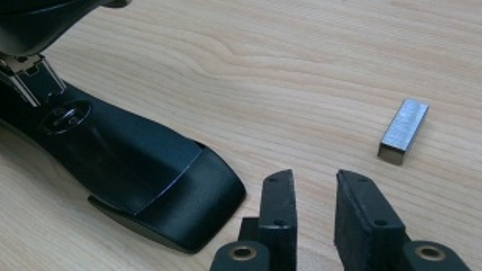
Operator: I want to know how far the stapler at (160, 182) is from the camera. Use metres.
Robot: It's roughly 0.148 m from the lens.
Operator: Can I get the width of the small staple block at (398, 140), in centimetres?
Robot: Looks like 1.2 cm.
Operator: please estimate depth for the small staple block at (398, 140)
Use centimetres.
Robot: 15.8 cm from the camera.
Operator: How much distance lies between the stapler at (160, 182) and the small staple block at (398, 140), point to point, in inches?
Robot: Estimated: 4.3 in.
